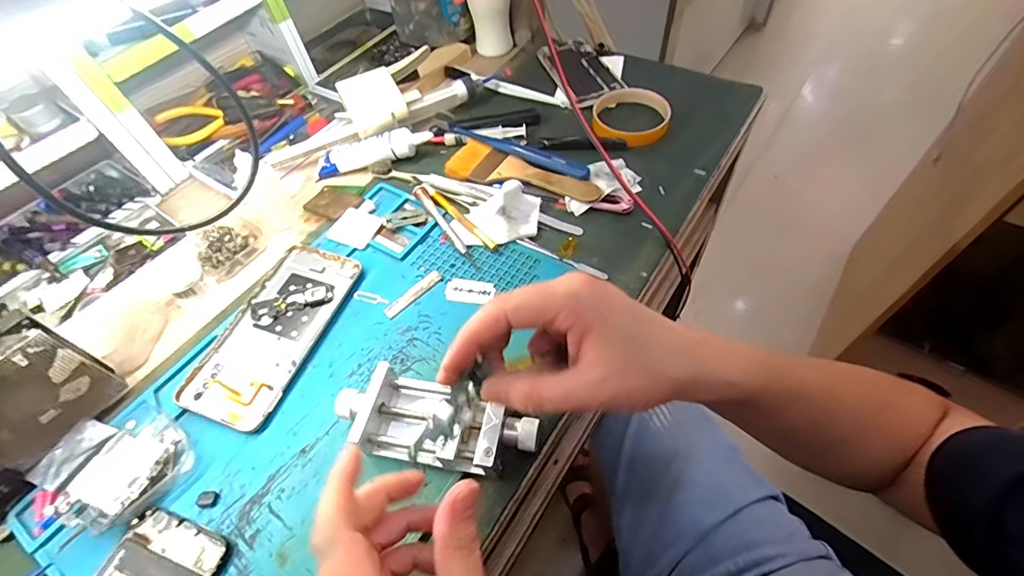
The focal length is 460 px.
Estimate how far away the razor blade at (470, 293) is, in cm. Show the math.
Opposite edges: (445, 287), (495, 294)
Actual size across the view ≈ 4.3 cm
Apparent size = √((495 - 445)² + (294 - 287)²) = 50 px
Distance from the camera = focal length · actual size / apparent size = 460 · 4.3 / 50 = 39.6 cm
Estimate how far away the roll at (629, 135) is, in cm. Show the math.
Opposite edges: (591, 116), (671, 116)
Actual size across the view ≈ 8.7 cm
Apparent size = 671 - 591 = 80 px
Distance from the camera = focal length · actual size / apparent size = 460 · 8.7 / 80 = 50.0 cm
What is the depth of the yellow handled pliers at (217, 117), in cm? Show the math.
Opposite edges: (160, 135), (279, 100)
Actual size across the view ≈ 14.7 cm
Apparent size = √((279 - 160)² + (135 - 100)²) = 124 px
Distance from the camera = focal length · actual size / apparent size = 460 · 14.7 / 124 = 54.5 cm
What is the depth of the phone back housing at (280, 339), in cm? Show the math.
Opposite edges: (335, 254), (210, 420)
Actual size across the view ≈ 17.3 cm
Apparent size = √((335 - 210)² + (420 - 254)²) = 208 px
Distance from the camera = focal length · actual size / apparent size = 460 · 17.3 / 208 = 38.3 cm
